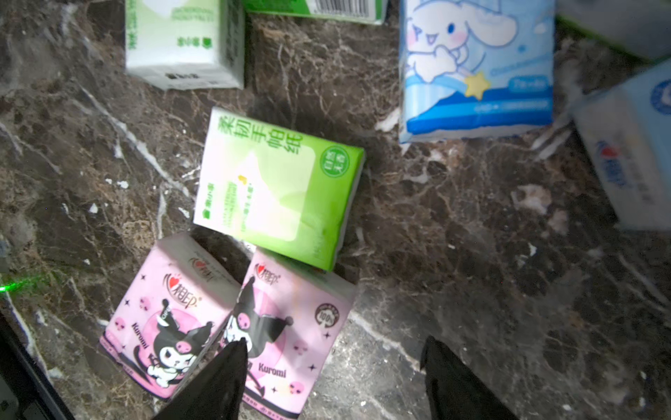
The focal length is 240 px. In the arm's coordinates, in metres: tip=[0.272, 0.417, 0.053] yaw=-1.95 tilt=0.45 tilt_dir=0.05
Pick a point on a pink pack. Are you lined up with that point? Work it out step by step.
Pink pack: pixel (290, 327)
Spot straight below the gripper: (338, 335)
Gap right in the image ~ -0.022 m
Gap up in the image ~ 0.002 m
Image right, in the arm's axes = (cos(yaw), sin(yaw)) = (cos(-1.95), sin(-1.95)) = (-0.370, -0.929)
Image up, in the arm's axes = (-sin(yaw), cos(yaw)) = (0.929, -0.370)
Move = gap right * image right + gap up * image up = -0.022 * (-0.370, -0.929) + 0.002 * (0.929, -0.370) = (0.010, 0.020) m
New position = tip + move = (0.272, 0.417) + (0.010, 0.020) = (0.282, 0.437) m
Distance to move = sqrt(0.010**2 + 0.020**2) = 0.022 m
Lined up (within 0.02 m)? 0.022 >= 0.02, so no
